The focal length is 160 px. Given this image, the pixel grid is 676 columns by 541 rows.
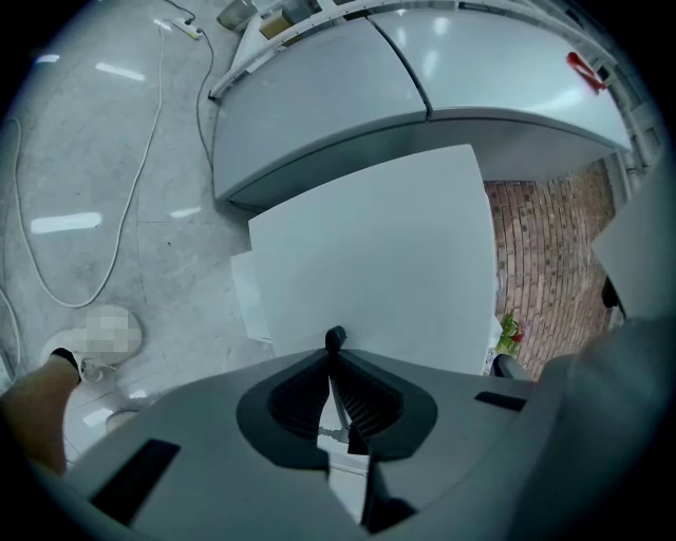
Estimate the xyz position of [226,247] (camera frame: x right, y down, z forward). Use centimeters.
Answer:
(-42.0, -9.0, 54.3)

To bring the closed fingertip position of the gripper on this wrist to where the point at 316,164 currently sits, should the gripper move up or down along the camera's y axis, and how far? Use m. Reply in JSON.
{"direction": "up", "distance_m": 0.364}

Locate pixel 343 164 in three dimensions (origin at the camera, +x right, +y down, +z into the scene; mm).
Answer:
(25, -324, 431)

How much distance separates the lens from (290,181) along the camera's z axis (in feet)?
1.61

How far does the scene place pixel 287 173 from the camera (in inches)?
17.24

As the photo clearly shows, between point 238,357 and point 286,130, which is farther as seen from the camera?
point 238,357

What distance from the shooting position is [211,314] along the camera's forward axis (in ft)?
1.51

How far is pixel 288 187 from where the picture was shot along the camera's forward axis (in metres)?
0.54

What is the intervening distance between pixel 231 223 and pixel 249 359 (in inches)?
22.28

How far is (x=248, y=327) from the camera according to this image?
0.57 metres

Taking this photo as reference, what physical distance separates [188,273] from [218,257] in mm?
126

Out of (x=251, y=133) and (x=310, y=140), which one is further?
(x=251, y=133)

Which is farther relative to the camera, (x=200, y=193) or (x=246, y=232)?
(x=246, y=232)

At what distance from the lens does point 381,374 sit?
71 millimetres

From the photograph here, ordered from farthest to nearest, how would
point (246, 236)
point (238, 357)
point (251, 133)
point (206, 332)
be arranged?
point (246, 236)
point (238, 357)
point (206, 332)
point (251, 133)

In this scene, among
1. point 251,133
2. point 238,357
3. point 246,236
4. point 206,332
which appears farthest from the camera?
point 246,236

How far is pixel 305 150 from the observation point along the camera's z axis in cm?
33.5

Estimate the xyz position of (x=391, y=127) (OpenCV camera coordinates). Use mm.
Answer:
(122, -316, 269)

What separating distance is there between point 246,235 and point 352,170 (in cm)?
50.3

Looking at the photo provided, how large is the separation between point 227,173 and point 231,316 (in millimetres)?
504

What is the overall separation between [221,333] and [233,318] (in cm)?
7.5

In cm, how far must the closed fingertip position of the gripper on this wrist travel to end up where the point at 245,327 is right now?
62.4

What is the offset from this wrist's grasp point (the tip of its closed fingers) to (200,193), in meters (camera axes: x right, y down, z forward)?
(-0.492, -0.330, 0.326)

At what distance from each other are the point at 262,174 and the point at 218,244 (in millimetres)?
307

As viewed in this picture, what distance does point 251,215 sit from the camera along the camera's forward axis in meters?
0.67

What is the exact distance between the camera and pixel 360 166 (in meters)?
0.45
